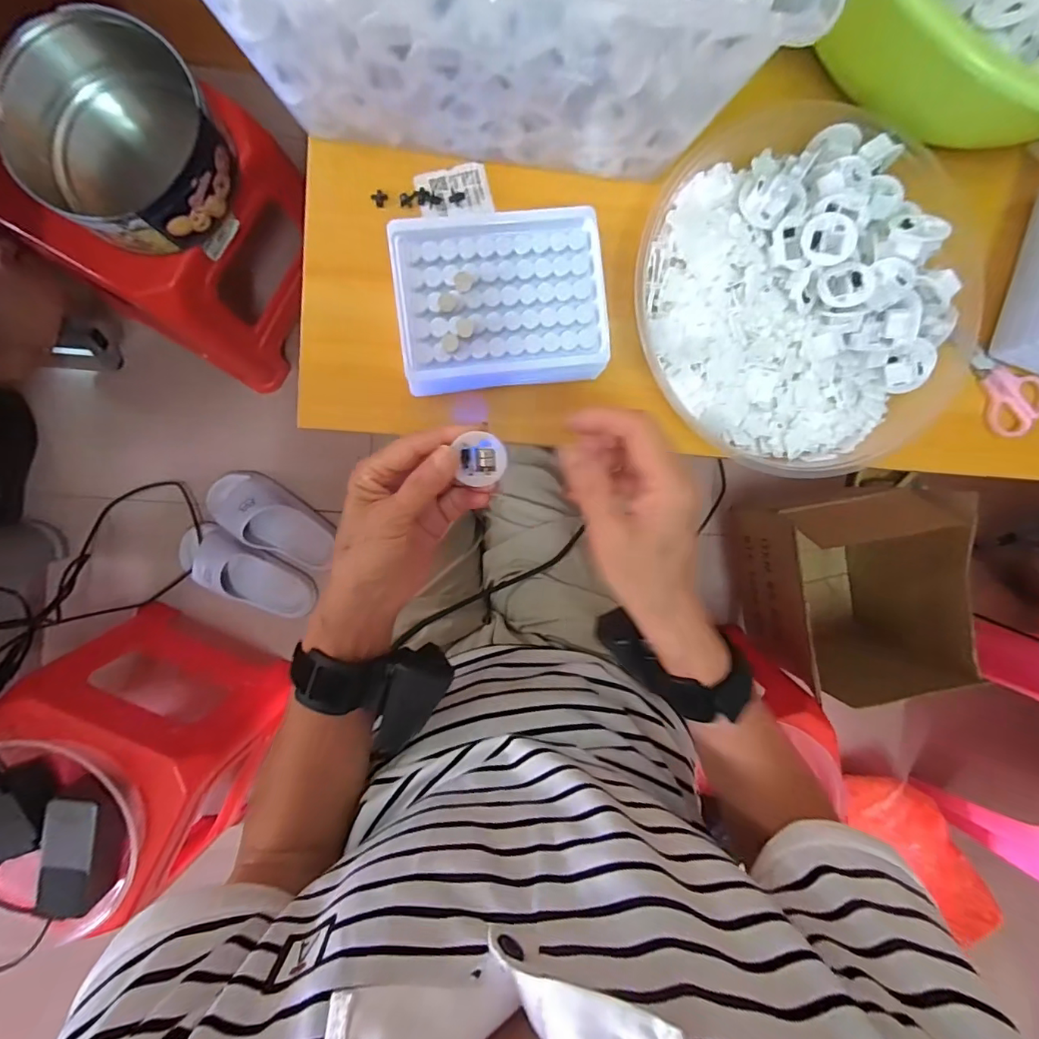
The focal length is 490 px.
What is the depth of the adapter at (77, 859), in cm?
52.9
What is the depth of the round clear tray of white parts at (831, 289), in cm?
32.7
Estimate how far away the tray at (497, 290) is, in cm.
32.3
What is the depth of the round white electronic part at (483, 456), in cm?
28.3
